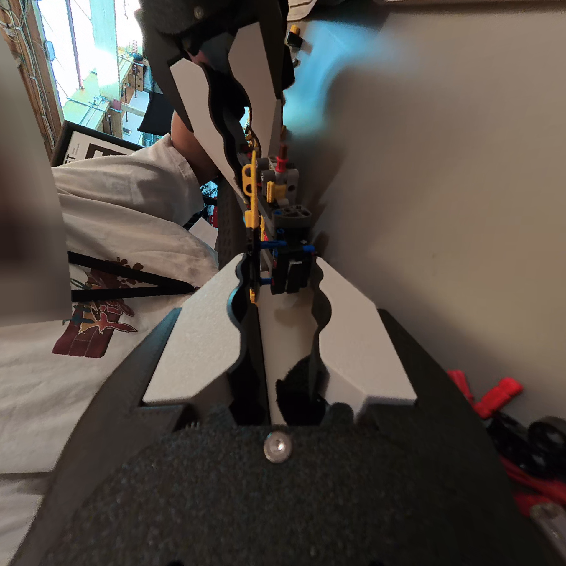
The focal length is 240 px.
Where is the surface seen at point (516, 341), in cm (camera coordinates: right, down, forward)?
(7.1, 1.8, 7.3)

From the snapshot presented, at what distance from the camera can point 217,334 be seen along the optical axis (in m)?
0.081

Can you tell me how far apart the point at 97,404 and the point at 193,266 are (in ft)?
1.190

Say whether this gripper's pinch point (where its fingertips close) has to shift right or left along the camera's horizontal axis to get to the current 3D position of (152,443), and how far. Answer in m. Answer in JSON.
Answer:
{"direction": "left", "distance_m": 0.029}

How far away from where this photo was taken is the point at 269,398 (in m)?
0.217

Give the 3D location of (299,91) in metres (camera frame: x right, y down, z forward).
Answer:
(0.017, -0.193, 0.240)

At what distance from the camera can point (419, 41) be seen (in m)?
0.117

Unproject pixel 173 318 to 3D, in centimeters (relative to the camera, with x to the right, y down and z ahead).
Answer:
(-4.1, 1.3, 8.9)

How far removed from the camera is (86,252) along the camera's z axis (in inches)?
13.66

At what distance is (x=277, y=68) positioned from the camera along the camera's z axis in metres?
0.154

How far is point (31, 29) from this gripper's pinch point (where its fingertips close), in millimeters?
6011

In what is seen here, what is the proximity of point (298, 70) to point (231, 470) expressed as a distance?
1.081 ft

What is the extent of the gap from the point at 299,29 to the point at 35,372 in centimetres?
46.7

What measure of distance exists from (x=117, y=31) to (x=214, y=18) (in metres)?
6.786

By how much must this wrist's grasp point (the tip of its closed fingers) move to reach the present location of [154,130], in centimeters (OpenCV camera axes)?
(-67.3, -78.1, 108.9)

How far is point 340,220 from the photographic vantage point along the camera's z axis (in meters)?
0.157

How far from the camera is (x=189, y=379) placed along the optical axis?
0.067 meters

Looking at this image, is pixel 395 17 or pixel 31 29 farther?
pixel 31 29

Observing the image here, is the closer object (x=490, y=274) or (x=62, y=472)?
(x=62, y=472)

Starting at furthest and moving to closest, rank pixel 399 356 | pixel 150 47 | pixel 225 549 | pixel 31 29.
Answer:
pixel 31 29 > pixel 150 47 > pixel 399 356 > pixel 225 549

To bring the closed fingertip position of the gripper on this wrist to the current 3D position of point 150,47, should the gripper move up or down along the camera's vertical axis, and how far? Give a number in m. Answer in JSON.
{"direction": "up", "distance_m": 0.145}

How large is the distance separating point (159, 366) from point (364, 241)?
116mm

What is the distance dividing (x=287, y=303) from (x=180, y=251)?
28.4 centimetres

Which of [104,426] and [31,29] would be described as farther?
[31,29]

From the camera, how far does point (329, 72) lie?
0.191 metres

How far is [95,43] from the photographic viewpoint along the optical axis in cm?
441.6

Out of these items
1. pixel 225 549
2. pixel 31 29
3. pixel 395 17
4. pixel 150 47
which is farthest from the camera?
pixel 31 29
